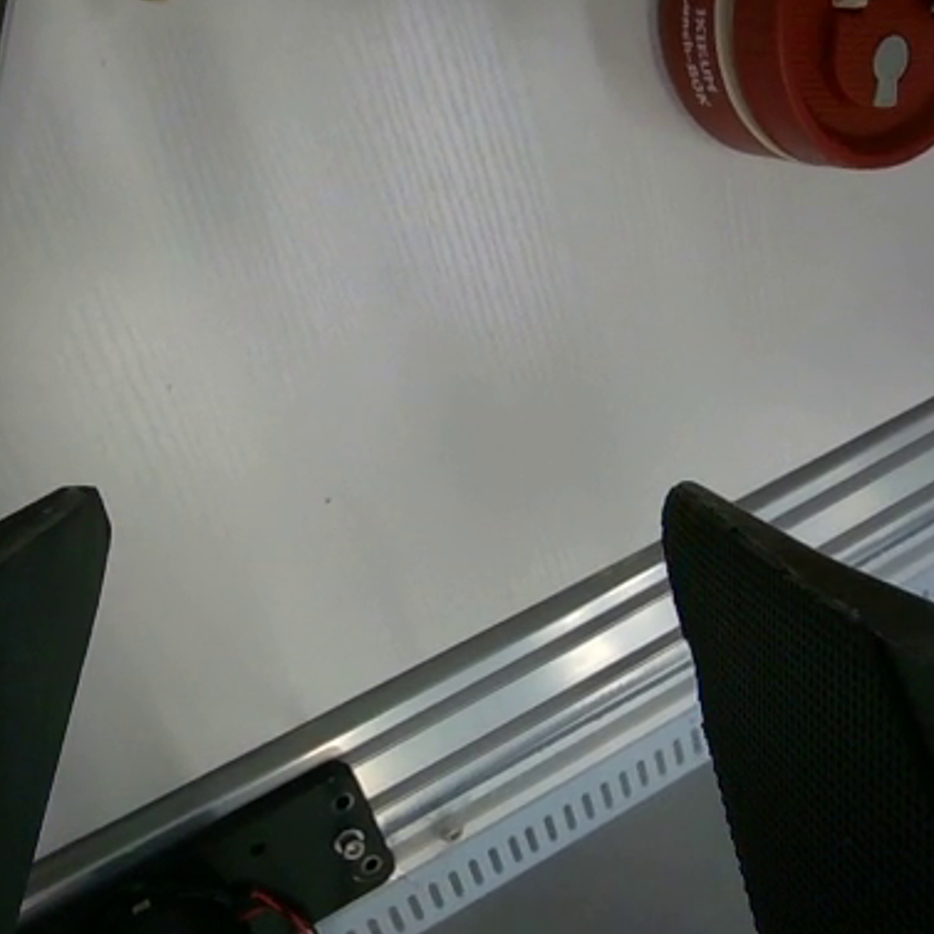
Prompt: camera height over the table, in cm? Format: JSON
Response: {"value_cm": 33.5}

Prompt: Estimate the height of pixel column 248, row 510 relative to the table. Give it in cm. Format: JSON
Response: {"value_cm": 0.0}

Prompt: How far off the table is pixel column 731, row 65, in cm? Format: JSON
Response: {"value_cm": 4.2}

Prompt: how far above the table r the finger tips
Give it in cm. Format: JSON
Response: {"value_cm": 20.7}

